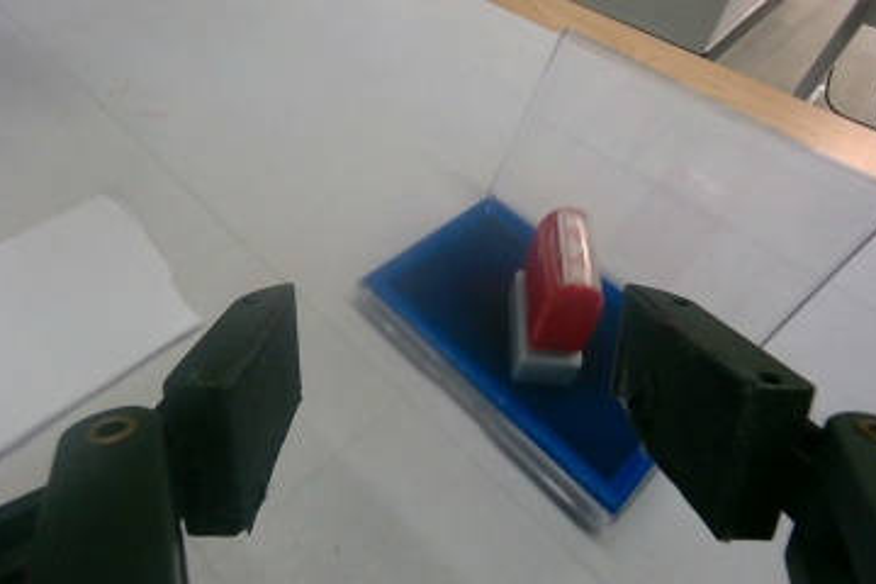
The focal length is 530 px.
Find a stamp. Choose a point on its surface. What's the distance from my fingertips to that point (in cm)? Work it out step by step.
Where the fingertips would meet: at (452, 322), depth ≈ 11.2 cm
Stamp: at (558, 298), depth ≈ 17.8 cm
Forward = object depth - fingertip depth = 17.8 - 11.2 = 6.6 cm
Right of the fingertips ≈ 4.1 cm
Down from the fingertips ≈ -0.4 cm
Distance = √(forward² + right² + down²) = √(6.6² + 4.1² + (-0.4)²) = 7.8 cm
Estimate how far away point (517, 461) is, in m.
0.20
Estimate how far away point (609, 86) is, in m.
0.23
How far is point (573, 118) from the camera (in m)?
0.26
